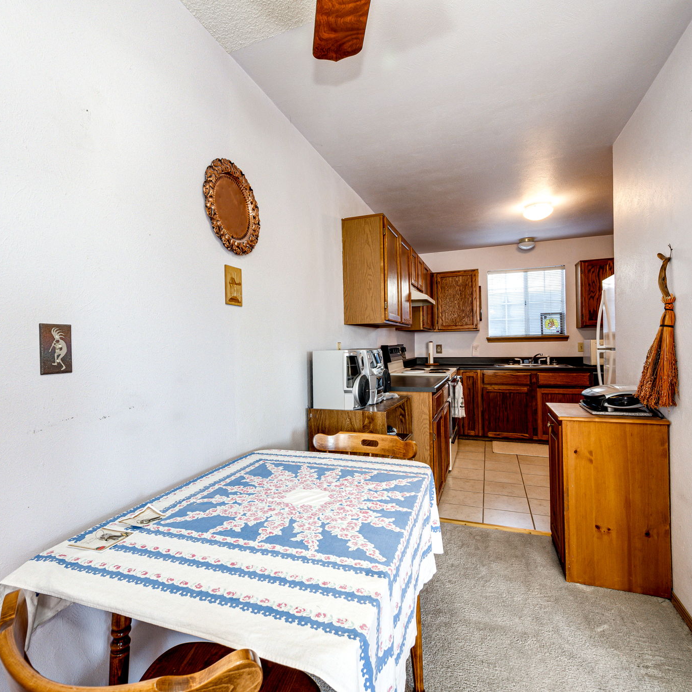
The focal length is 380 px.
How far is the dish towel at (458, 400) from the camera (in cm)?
405.9
